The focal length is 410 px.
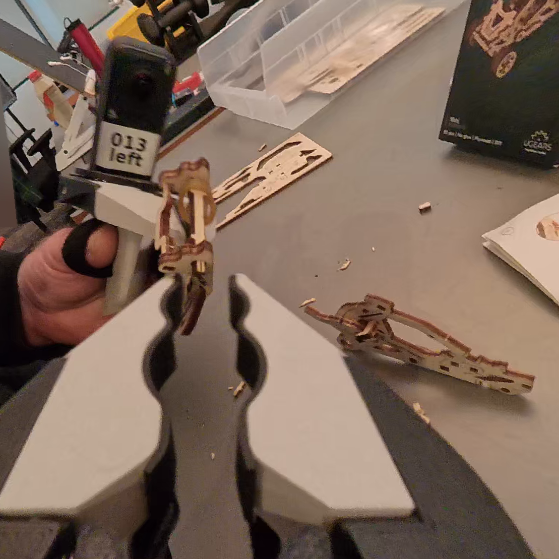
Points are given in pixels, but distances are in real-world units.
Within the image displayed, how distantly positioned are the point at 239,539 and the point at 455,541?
0.565 feet

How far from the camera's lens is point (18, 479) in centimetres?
5.7

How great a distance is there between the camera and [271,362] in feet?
0.305

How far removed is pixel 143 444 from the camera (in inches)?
2.64

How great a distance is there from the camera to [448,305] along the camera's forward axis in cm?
25.7

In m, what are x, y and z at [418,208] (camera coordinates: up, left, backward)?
(0.049, -0.096, -0.323)

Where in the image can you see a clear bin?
(336, 27)

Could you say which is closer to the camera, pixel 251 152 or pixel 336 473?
pixel 336 473

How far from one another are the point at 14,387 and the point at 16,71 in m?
4.670

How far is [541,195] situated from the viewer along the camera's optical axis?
0.291 metres

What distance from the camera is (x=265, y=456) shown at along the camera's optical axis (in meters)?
0.069

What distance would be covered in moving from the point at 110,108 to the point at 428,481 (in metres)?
0.268

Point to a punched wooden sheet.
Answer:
(273, 169)

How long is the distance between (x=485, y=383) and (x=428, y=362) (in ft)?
0.083

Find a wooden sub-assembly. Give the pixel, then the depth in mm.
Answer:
(184,221), 140 mm

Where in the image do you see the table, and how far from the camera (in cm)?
(509, 488), 18.0 cm

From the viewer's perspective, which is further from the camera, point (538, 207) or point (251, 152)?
point (251, 152)

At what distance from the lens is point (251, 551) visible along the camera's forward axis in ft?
0.627

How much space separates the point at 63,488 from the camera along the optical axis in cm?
5.7

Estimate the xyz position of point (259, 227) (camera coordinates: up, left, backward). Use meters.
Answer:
(0.048, 0.024, -0.402)
